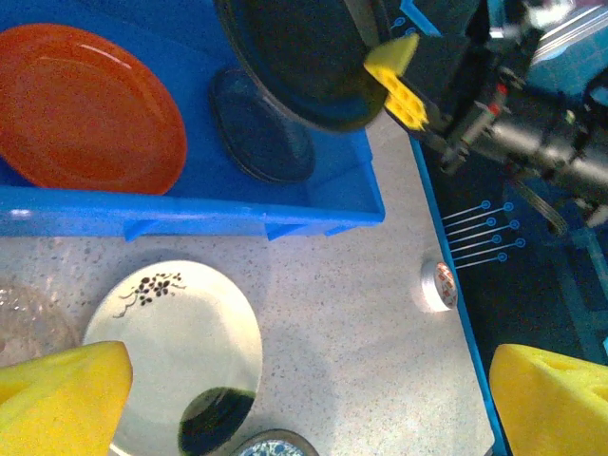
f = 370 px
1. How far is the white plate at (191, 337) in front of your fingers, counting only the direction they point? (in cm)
16.6 centimeters
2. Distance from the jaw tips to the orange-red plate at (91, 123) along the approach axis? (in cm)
22.9 centimeters
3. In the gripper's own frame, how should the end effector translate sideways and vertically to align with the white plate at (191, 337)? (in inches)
Left by 3.9 inches; down by 6.0 inches
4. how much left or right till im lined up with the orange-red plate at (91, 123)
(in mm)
Left by 176 millimeters
